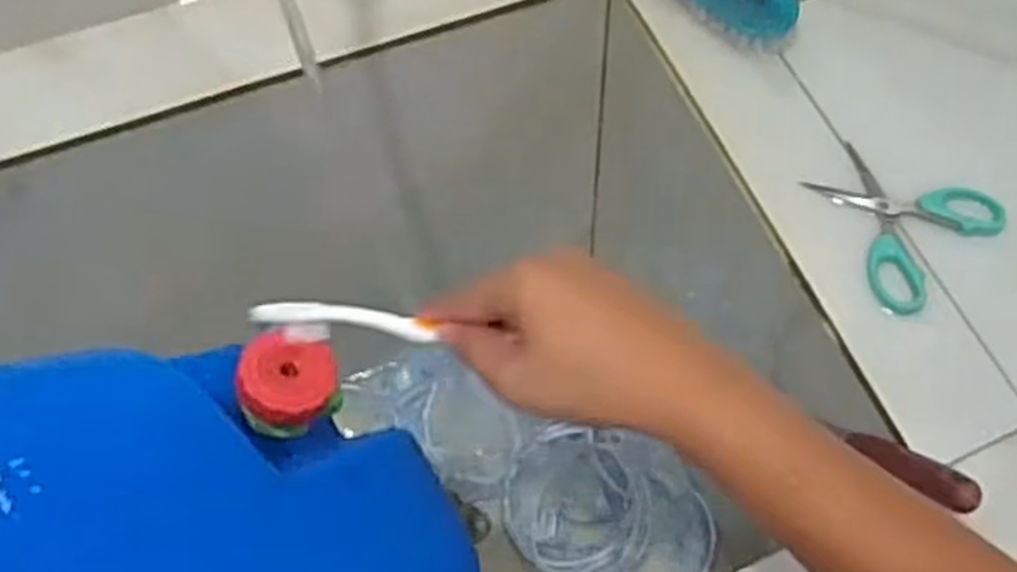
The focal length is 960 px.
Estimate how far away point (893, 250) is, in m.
0.58
